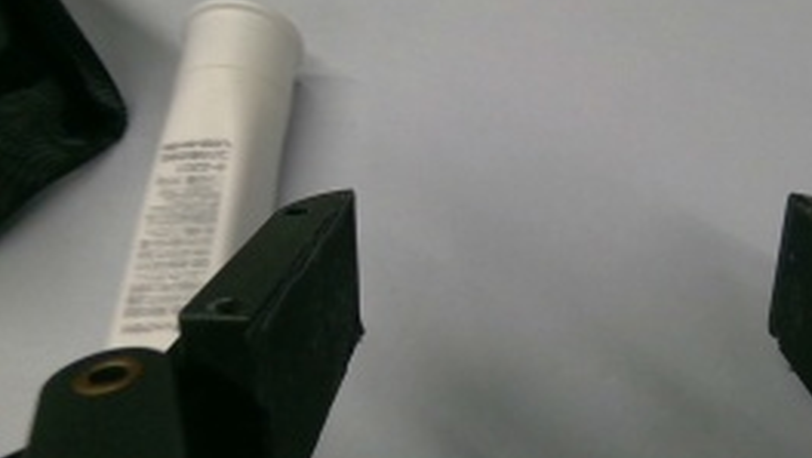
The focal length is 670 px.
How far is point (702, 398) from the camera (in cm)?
12.0
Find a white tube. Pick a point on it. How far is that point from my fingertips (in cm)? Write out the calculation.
Where the fingertips would meet: pixel (553, 223), depth ≈ 11.2 cm
White tube: pixel (210, 198), depth ≈ 12.1 cm
Ahead = object depth - fingertip depth = 12.1 - 11.2 = 0.9 cm
Right of the fingertips ≈ -6.1 cm
Down from the fingertips ≈ -0.4 cm
Total distance = sqrt(ahead^2 + right^2 + down^2) = sqrt(0.9^2 + (-6.1)^2 + (-0.4)^2) = 6.2 cm
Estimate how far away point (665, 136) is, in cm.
15.1
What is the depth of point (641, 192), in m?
0.144
